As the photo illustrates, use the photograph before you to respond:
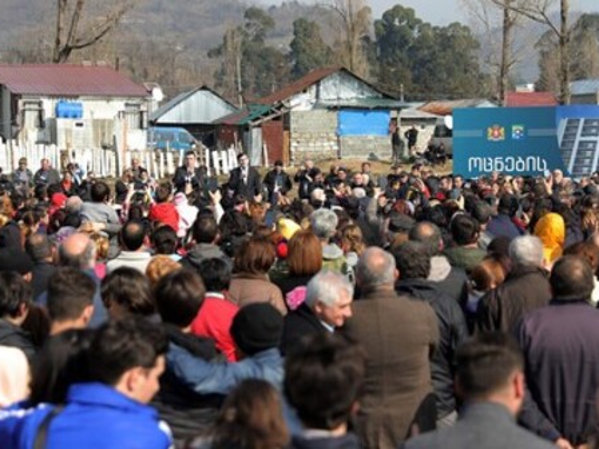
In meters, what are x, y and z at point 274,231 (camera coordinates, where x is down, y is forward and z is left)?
(0.07, 11.39, 0.23)

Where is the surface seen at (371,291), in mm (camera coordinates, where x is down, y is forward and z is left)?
(377, 6909, -400)

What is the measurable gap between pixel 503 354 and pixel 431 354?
227 cm

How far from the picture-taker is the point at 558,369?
21.4 feet

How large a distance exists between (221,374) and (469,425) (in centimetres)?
160

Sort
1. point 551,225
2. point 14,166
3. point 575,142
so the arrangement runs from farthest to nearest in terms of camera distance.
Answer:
point 14,166 → point 575,142 → point 551,225

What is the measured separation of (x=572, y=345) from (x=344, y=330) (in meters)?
1.21

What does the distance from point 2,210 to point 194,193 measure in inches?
216

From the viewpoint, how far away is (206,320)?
269 inches

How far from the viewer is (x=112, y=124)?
45.4 meters

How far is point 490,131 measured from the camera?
29287mm

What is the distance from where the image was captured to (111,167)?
40885mm

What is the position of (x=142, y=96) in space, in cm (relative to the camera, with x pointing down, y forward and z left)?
(-505, 4911, 620)

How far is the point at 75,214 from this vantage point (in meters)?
13.4

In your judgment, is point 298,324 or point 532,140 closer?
point 298,324

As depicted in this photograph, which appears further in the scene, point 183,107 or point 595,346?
point 183,107

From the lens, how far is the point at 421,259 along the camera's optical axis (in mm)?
7739

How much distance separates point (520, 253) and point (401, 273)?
29.7 inches

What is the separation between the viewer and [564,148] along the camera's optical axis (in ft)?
93.0

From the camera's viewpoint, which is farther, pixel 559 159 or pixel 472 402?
pixel 559 159

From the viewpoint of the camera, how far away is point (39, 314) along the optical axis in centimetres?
666

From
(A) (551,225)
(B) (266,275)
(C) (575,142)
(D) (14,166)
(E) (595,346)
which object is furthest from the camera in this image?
(D) (14,166)

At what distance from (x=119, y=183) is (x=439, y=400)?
13393 mm
